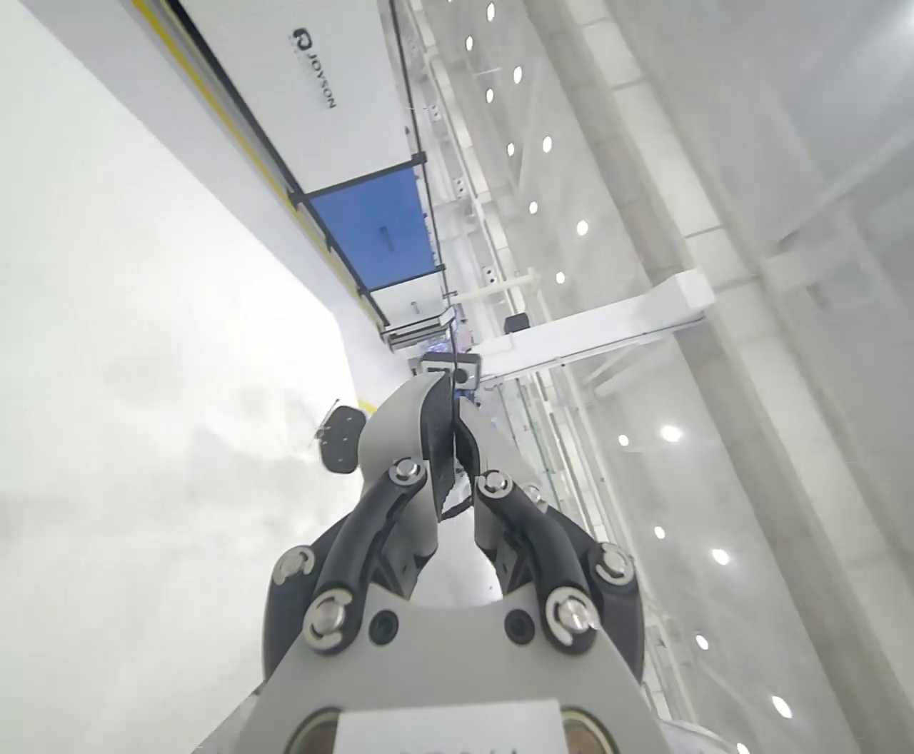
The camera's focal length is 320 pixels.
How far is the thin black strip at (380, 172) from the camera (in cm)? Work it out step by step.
Actual size: about 76.9 cm
Endpoints: (309, 199), (426, 156)
Size in pixels = sqrt((426 - 309)^2 + (199 - 156)^2) = 125 px
Distance from the camera = focal length * actual size / size in pixels = 320 * 76.9 / 125 = 196.9 cm
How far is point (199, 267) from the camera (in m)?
0.36
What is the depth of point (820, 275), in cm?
229.2
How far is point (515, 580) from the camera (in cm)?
7.7
